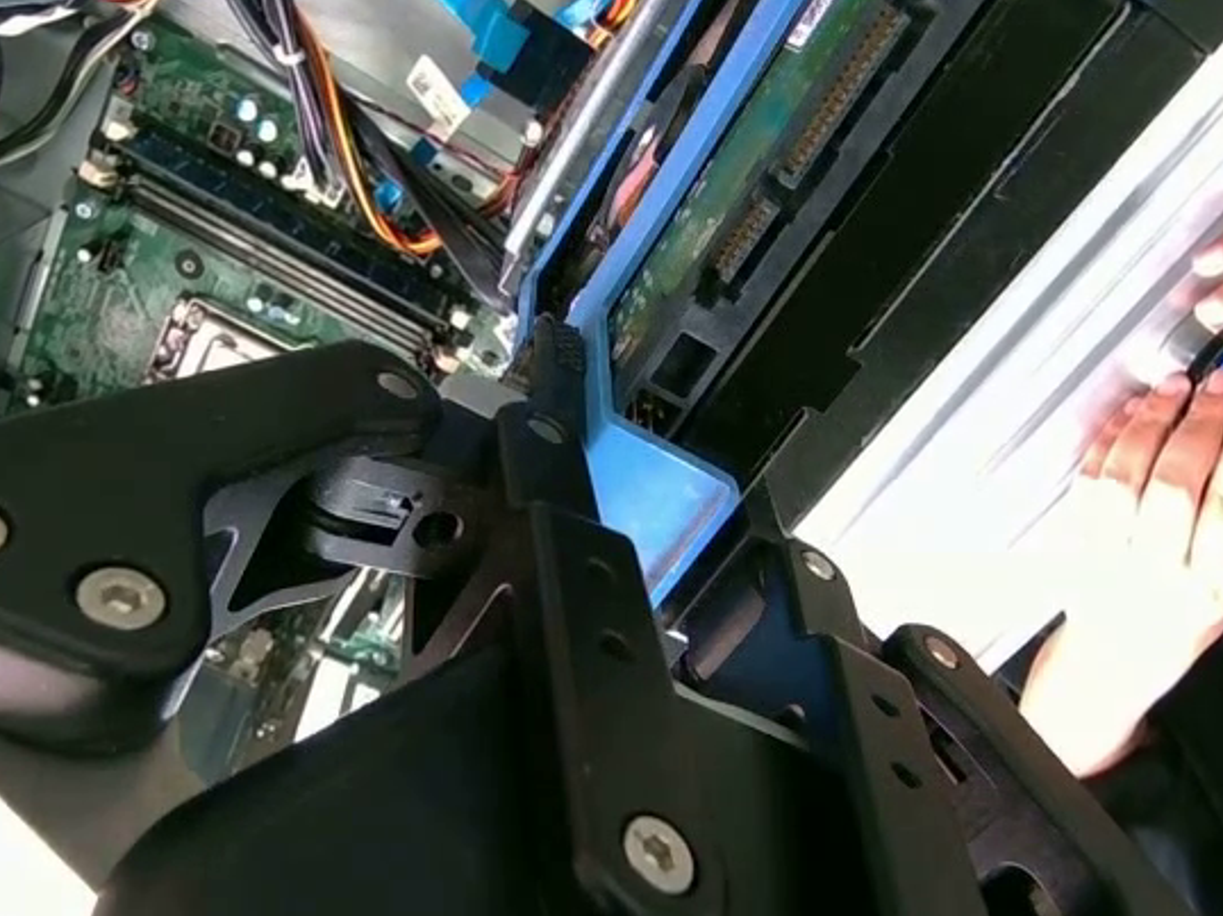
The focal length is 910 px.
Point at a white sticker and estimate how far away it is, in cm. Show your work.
Location: (430, 82)
Edges: (412, 71), (458, 127)
Apparent size = √((458 - 412)² + (127 - 71)²) = 72 px
Real size ≈ 2.5 cm
Depth = focal length × real size / apparent size = 910 × 2.5 / 72 = 31.6 cm
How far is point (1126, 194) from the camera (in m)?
0.375
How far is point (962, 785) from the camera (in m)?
0.108
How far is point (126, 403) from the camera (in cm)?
8.7
